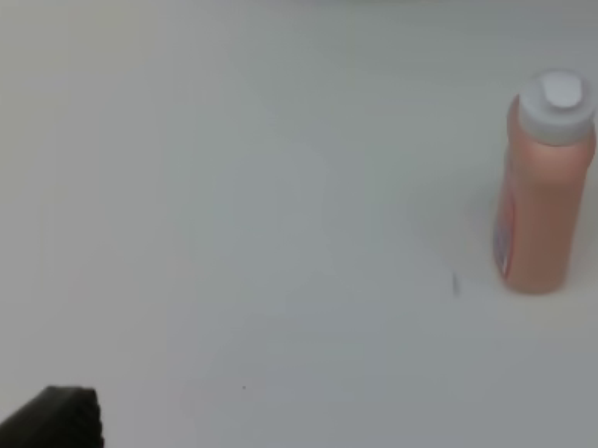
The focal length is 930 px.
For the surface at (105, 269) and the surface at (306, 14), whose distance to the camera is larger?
The surface at (306, 14).
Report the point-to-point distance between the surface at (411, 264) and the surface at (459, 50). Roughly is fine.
15 centimetres.
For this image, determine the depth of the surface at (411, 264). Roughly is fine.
43 centimetres.
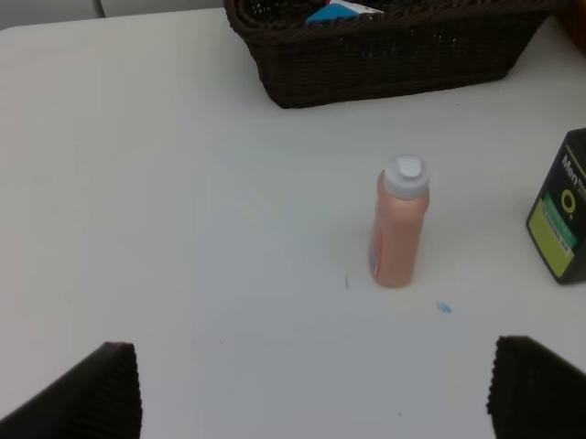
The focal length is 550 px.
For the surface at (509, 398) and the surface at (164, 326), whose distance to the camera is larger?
The surface at (164, 326).
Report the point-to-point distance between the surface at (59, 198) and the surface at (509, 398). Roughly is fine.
45 centimetres.
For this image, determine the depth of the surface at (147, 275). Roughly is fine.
44 centimetres.
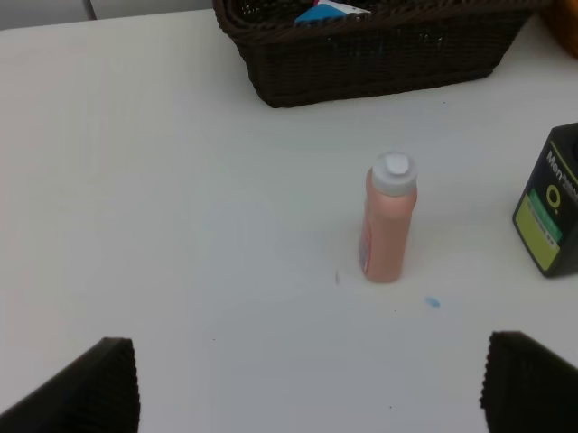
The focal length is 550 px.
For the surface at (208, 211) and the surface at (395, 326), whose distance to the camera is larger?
The surface at (208, 211).
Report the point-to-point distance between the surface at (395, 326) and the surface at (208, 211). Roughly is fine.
18 centimetres.
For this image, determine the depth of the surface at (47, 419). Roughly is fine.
9 centimetres.
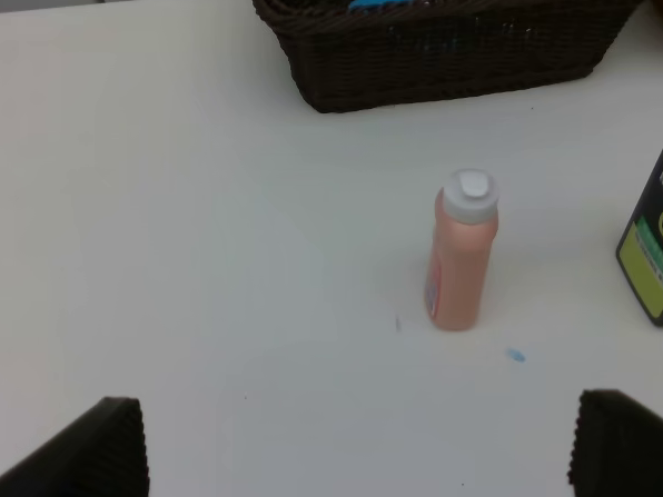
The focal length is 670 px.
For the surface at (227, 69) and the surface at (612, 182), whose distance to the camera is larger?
The surface at (227, 69).
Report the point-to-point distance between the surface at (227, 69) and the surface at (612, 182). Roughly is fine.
34 centimetres.
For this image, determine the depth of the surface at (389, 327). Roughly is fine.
43 centimetres.
